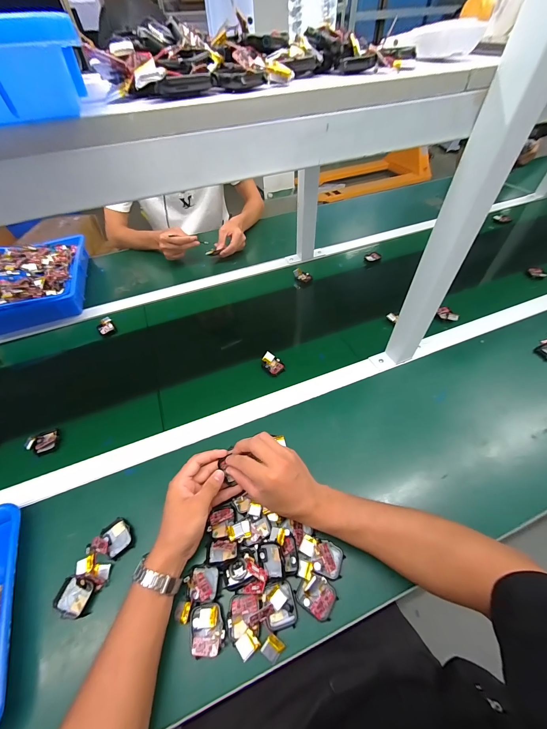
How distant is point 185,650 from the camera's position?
0.32 m

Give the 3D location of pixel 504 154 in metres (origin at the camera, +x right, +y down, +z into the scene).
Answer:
(0.241, -0.220, 0.290)

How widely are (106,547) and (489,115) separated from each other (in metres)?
0.68

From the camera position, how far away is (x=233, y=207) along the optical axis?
1082mm

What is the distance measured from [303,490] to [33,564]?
380mm

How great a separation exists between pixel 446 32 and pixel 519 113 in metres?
0.11

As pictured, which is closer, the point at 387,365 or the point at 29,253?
the point at 387,365

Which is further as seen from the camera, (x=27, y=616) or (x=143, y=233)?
(x=143, y=233)

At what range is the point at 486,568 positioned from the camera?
0.933 ft

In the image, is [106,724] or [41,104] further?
[106,724]

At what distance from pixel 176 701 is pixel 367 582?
241 millimetres

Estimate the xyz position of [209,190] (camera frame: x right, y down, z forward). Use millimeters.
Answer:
(-215, -582, 927)

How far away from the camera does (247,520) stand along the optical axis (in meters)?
0.39

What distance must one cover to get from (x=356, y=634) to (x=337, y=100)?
71.9cm

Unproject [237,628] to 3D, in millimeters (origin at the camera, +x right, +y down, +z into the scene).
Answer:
(-42, 312, 328)

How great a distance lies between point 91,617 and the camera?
0.34 m

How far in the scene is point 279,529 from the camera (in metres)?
0.37

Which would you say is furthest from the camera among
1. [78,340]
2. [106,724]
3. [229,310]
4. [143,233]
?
[229,310]

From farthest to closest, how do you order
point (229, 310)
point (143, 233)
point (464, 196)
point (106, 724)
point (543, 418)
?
point (229, 310) > point (143, 233) > point (543, 418) > point (464, 196) > point (106, 724)

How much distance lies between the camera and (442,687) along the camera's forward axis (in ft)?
1.31

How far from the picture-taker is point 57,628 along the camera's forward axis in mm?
333

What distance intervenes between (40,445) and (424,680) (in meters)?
0.71

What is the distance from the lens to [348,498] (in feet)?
1.21
